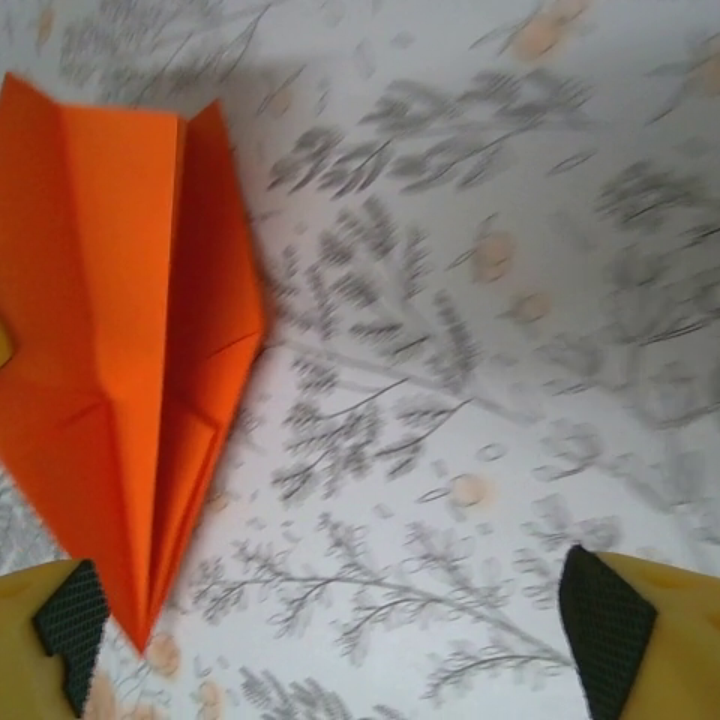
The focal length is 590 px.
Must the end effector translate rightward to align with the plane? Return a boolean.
False

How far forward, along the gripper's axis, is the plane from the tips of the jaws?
Close to 11.5 cm.

